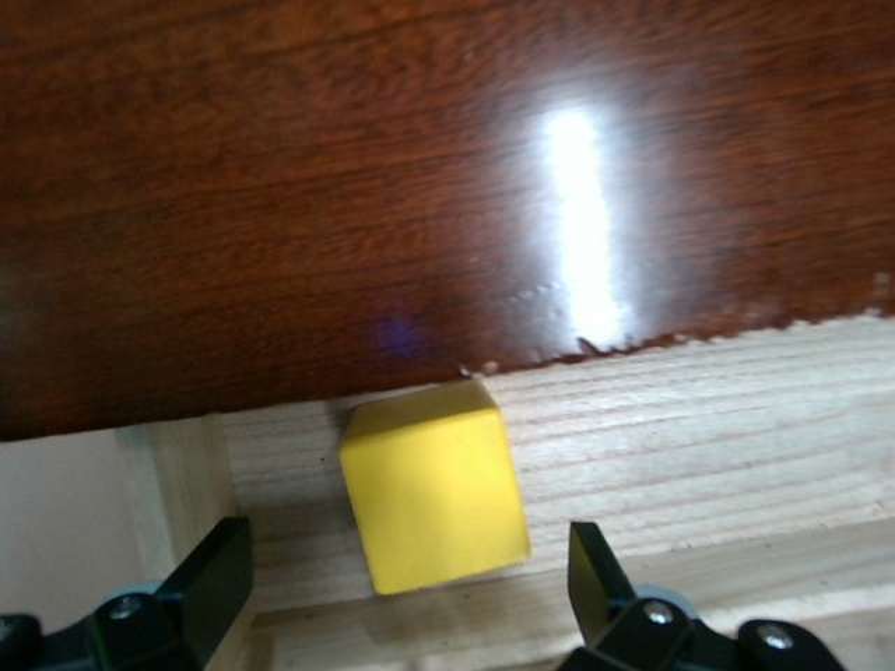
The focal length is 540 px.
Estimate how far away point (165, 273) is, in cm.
11.4
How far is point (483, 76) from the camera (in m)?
0.115
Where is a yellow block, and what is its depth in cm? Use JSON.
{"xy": [427, 464], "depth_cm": 16.1}
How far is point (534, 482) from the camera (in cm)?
21.3
